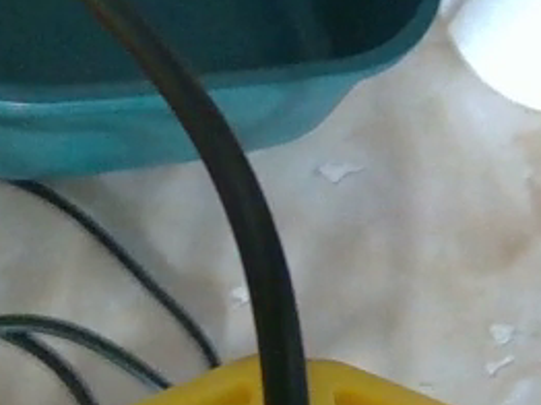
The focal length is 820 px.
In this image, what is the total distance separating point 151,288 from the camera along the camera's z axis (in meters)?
0.231

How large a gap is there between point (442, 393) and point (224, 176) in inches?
7.68

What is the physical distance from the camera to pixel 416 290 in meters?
0.256

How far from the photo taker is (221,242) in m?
0.245

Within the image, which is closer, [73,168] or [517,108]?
[73,168]

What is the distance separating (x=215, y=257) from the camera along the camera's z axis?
24.2cm

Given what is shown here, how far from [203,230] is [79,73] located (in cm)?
6.2

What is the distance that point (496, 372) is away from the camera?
252mm

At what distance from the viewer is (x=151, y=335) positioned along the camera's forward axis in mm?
227

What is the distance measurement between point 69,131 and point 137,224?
5.2cm

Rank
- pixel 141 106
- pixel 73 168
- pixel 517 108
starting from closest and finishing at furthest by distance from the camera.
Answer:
1. pixel 141 106
2. pixel 73 168
3. pixel 517 108

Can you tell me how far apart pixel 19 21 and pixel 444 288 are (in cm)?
15.8

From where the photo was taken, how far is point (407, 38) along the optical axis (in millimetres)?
210

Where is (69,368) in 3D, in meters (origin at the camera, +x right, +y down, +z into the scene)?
(-0.052, 0.042, 0.216)

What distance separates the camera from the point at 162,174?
0.816ft

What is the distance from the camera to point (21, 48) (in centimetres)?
24.8

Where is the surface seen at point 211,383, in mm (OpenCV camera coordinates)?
(-6, 18, 86)

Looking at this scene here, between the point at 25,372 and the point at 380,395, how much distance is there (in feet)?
0.498

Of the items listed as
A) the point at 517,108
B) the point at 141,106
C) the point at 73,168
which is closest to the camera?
the point at 141,106

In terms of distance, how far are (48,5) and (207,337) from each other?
11.7cm

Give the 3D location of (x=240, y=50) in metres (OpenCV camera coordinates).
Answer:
(-0.010, -0.051, 0.271)

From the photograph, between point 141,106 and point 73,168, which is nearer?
point 141,106
